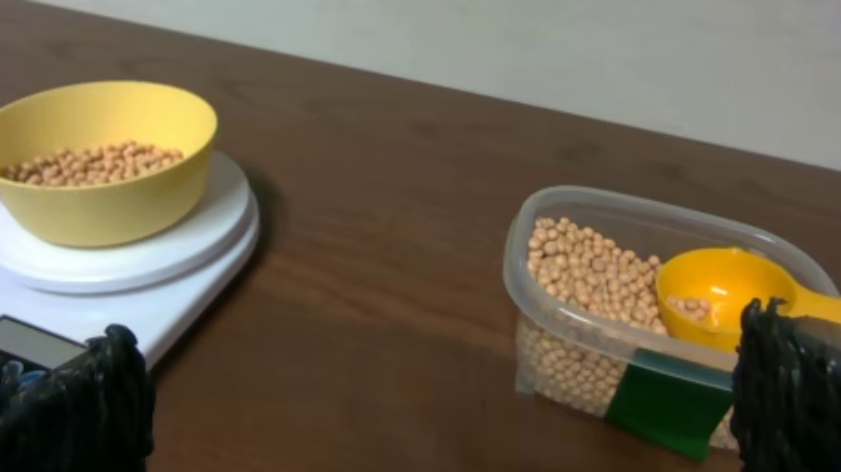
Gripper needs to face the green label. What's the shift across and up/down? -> 108 mm to the right and 127 mm down in the end effector's frame.
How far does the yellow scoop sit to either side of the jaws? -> That's 159 mm to the right.
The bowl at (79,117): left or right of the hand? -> Left, no doubt.
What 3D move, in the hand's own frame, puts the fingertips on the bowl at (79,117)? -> Using the gripper's own axes, the move from the fingertips to the bowl at (79,117) is 205 mm to the left, 42 mm down and 252 mm forward.
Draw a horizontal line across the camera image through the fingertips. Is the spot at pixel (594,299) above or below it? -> In the camera image, the spot at pixel (594,299) is above the fingertips.
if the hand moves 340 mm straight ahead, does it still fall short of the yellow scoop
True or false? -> False.
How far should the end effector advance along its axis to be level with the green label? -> 124 mm from the fingertips.
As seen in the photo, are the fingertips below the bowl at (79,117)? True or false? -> True.
